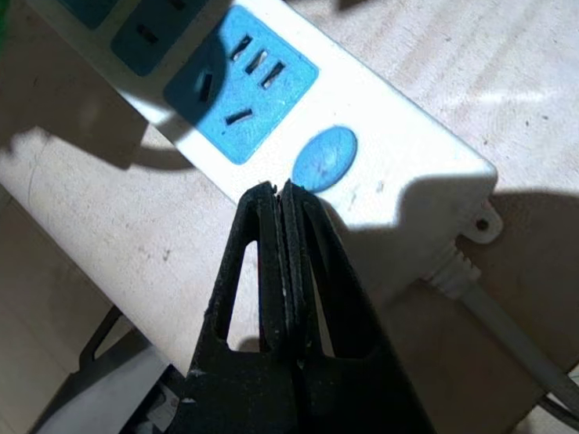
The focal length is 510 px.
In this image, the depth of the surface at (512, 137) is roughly 13.7 cm.
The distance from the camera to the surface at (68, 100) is 18.3 cm.
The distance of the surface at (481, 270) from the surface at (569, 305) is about 2.1 cm.
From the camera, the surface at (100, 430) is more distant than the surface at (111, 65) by 45.9 cm.
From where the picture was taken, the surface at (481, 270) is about 13.6 cm away.
